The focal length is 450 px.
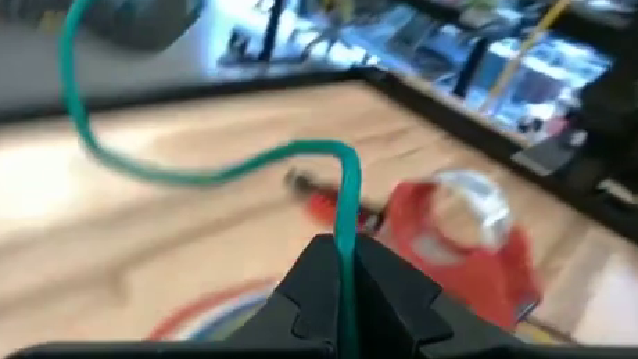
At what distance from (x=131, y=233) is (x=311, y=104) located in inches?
14.35

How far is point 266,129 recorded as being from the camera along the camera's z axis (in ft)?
1.747

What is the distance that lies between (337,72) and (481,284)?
1.593ft

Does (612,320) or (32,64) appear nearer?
(612,320)

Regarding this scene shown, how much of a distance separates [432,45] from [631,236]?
269.2 cm

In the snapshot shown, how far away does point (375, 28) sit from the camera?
11.400 feet

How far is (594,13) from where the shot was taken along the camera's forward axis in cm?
91.9

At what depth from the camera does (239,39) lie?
10.822 ft

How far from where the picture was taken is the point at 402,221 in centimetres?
38.9

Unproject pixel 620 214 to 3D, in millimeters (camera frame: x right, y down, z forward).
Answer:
(386, 45, 595)

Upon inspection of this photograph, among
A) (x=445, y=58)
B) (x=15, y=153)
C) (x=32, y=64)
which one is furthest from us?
(x=445, y=58)

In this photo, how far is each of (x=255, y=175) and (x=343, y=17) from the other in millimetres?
3405

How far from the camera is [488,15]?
1.880m

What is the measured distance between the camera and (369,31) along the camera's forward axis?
11.538 feet

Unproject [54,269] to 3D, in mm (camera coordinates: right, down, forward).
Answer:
(-173, 59, 281)

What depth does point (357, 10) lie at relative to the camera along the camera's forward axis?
351.1cm

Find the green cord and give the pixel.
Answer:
(346, 211)

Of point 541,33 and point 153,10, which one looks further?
point 541,33
